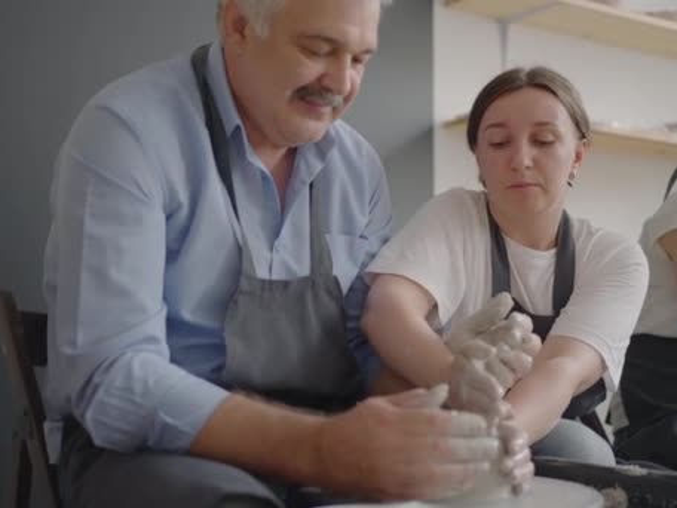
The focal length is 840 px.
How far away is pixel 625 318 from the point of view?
120cm

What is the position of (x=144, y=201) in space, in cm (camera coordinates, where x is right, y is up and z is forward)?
(-23, 6, 100)

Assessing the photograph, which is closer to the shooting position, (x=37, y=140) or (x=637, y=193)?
(x=37, y=140)

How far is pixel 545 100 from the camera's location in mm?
1272

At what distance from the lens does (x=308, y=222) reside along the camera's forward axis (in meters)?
1.22

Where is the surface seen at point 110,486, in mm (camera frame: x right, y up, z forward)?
(-231, -236, 863)

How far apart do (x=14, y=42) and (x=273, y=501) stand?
1269 millimetres

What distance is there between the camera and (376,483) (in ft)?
2.67

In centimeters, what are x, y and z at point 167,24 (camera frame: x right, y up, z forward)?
(-38, 51, 190)

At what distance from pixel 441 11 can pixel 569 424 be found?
59.7 inches

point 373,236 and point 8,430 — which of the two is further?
point 8,430

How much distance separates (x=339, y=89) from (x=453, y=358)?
0.39 metres

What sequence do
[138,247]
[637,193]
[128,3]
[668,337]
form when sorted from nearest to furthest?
[138,247]
[668,337]
[128,3]
[637,193]

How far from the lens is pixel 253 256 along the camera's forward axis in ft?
3.69

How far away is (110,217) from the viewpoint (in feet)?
3.18

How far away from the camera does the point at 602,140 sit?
8.53 feet

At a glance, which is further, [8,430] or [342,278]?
[8,430]

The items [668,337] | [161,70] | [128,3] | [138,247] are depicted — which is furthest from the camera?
[128,3]

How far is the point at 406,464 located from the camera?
2.64 feet

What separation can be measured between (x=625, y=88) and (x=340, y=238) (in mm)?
1886

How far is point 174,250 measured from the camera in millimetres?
1102

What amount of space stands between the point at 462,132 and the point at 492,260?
3.81 feet

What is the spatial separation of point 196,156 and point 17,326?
32cm
